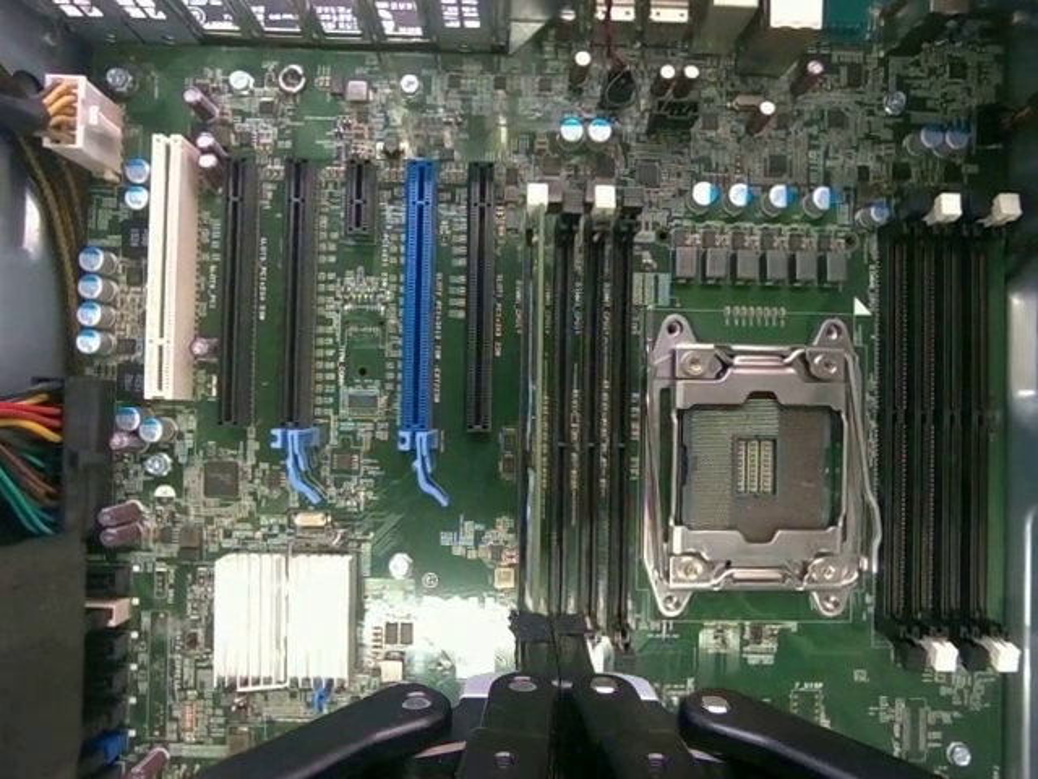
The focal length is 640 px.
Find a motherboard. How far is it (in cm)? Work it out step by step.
Pixel: (607, 331)
Endpoints: (119, 400), (999, 400)
Size in pixels = 999 − 119 = 880 px
Real size ≈ 30.9 cm
Distance = focal length × real size / size in pixels = 640 × 30.9 / 880 = 22.5 cm
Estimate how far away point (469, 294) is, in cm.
22.1
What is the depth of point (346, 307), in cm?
22.2
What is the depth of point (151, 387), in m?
0.21
